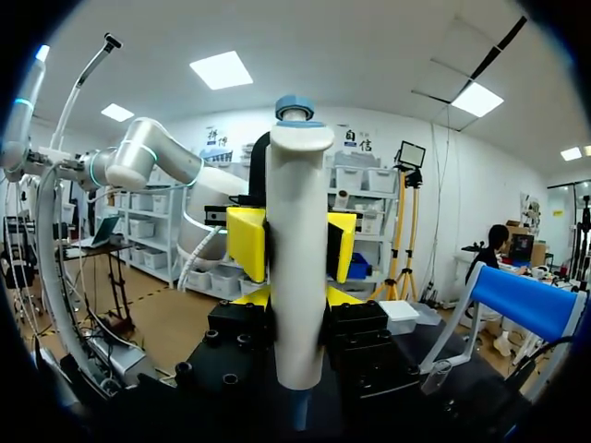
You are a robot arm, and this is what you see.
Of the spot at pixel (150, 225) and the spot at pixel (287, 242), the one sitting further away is the spot at pixel (150, 225).
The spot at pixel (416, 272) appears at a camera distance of 2.2 m.
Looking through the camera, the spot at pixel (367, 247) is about 2.3 m away.
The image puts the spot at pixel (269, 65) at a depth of 1.6 m.
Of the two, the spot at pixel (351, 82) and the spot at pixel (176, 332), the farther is the spot at pixel (351, 82).
